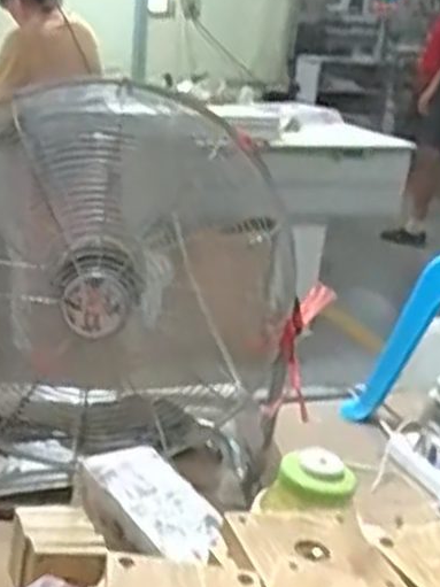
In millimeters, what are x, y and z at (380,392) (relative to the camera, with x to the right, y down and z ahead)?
(260, 163, 1477)

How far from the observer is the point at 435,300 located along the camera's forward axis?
1.363m

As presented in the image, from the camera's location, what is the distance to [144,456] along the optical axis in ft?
3.507

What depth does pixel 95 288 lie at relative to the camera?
40.80 inches

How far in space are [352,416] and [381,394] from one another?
62mm

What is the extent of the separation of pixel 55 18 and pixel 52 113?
1810 mm

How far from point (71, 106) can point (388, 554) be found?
29.56 inches

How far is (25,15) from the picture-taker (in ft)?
8.930

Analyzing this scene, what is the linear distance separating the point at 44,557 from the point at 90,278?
0.321 meters

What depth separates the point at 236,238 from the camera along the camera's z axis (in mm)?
2502

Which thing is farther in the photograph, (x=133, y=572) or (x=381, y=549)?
(x=381, y=549)

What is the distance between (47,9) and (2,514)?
203.1 centimetres

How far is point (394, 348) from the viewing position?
1414 millimetres

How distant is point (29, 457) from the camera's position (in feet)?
3.854

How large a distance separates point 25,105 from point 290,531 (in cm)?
70.8

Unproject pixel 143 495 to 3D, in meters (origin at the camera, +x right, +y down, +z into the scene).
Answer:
(-0.088, 0.232, 1.004)

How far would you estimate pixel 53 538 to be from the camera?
938mm

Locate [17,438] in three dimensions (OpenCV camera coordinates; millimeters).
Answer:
(-279, 200, 1206)

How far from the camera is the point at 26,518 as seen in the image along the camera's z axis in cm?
95.2
